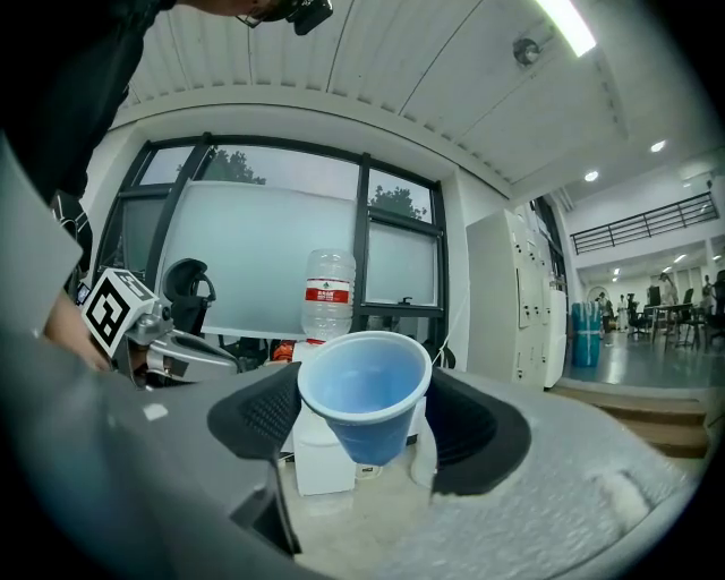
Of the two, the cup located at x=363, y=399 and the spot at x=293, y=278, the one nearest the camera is the cup located at x=363, y=399.
